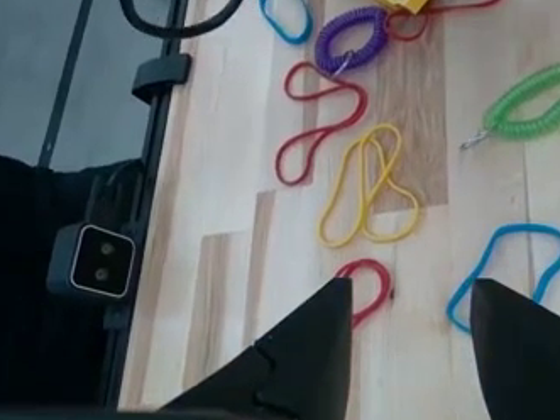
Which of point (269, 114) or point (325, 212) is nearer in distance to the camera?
point (325, 212)

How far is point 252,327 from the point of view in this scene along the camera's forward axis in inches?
13.64

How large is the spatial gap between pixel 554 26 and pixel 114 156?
1.745 meters

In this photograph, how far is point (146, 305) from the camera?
15.89 inches

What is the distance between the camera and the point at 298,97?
0.387 meters

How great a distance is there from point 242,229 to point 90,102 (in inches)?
73.67

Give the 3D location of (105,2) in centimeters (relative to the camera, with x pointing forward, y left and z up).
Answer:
(227.6, 67.6, 81.8)

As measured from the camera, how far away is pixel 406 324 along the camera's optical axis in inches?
11.42

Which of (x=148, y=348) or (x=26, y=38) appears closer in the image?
(x=148, y=348)

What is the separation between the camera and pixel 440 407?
0.874ft

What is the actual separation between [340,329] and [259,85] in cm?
35.1

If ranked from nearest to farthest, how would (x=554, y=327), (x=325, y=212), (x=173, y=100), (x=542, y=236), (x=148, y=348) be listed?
1. (x=554, y=327)
2. (x=542, y=236)
3. (x=325, y=212)
4. (x=148, y=348)
5. (x=173, y=100)

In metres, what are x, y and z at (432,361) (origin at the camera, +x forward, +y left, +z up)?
(0.276, -0.079, -0.078)

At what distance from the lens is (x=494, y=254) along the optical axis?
0.275m

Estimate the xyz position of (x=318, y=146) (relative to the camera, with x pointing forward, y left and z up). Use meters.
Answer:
(0.364, -0.027, 0.042)

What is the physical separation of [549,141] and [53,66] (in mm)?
2346

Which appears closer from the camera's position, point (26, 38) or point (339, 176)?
point (339, 176)

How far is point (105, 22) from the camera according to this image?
2.225m

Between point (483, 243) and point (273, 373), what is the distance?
0.787 ft

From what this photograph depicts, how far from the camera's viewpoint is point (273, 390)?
63 mm

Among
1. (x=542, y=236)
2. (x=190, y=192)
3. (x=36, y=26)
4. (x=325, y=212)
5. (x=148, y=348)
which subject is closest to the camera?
(x=542, y=236)

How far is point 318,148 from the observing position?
364 mm

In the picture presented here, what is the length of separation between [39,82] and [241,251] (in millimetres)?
2234
